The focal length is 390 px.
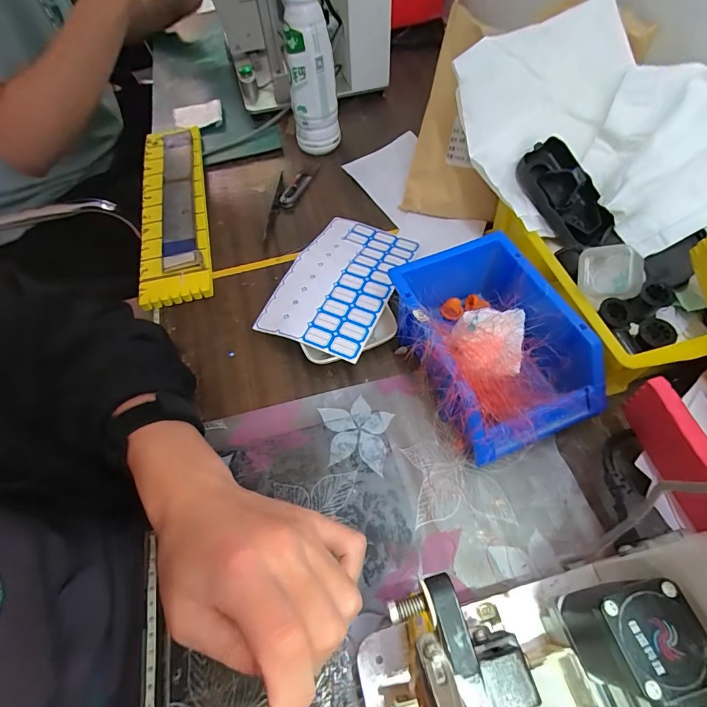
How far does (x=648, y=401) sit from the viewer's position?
0.927 ft

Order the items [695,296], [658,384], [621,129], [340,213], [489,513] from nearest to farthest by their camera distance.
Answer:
[658,384], [489,513], [695,296], [621,129], [340,213]

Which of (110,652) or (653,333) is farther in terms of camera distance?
(110,652)

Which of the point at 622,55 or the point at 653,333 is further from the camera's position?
the point at 622,55

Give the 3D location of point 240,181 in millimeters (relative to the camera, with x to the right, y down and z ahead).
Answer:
(-167, -255, 578)

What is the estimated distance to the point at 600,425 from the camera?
1.154ft

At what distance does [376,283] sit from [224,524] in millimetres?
290

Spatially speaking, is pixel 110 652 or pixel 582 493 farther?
pixel 110 652

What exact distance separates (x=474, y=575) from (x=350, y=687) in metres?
0.11

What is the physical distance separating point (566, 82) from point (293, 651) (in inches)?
20.33

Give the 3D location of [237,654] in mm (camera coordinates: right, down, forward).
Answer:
(-52, 134, 174)

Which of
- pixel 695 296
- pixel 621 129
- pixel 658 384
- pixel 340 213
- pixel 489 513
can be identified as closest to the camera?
pixel 658 384

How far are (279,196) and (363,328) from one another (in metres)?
0.27

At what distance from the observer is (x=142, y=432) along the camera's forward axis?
26.3 centimetres

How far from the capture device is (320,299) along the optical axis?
411 mm

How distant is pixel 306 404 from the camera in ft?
1.22

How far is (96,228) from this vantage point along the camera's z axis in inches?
26.86

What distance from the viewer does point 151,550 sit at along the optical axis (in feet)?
1.03

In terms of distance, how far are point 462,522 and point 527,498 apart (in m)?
0.06

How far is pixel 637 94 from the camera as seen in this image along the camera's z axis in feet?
1.22

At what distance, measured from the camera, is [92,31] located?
0.68 m

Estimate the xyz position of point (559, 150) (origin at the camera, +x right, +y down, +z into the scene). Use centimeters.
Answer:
(21.2, -20.9, 40.1)

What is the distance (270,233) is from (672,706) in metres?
0.53
